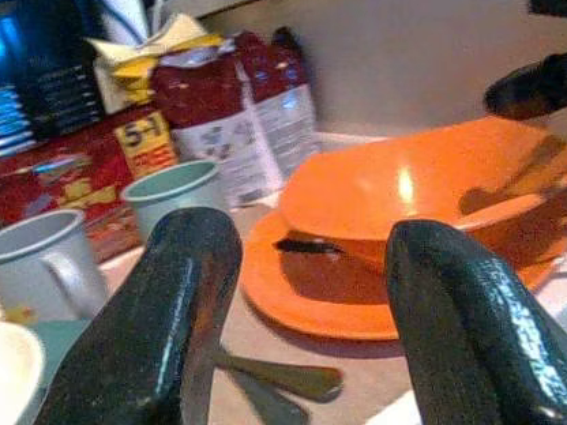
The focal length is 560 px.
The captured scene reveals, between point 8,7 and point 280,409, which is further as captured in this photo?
point 8,7

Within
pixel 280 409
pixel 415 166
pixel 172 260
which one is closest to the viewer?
pixel 172 260

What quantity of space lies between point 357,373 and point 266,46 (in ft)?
1.316

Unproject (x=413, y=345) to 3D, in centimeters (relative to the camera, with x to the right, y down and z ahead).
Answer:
(2.1, 2.2, 9.2)

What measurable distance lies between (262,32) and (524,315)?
63.5cm

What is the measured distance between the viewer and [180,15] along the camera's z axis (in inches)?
28.75

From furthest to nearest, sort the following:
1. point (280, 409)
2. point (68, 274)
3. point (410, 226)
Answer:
point (68, 274) > point (280, 409) > point (410, 226)

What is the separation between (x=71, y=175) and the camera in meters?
0.508

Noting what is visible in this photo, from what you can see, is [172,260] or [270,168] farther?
[270,168]

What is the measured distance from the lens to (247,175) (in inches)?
22.70

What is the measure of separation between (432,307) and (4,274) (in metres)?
0.365

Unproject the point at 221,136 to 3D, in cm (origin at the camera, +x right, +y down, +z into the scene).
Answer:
(-6.3, -7.6, 55.7)

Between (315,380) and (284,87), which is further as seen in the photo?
(284,87)

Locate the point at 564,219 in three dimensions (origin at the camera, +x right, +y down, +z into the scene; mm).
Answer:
(174, 4, 350)

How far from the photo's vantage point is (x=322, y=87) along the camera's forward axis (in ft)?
2.017

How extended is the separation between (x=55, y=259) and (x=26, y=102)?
0.362 metres

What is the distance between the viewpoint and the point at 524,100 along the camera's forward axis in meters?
0.289

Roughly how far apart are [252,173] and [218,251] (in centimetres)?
49.4

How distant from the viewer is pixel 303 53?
0.616m

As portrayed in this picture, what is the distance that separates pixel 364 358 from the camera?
0.302 metres

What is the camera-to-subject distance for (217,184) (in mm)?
437

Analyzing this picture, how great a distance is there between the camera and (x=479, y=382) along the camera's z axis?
6.5 centimetres
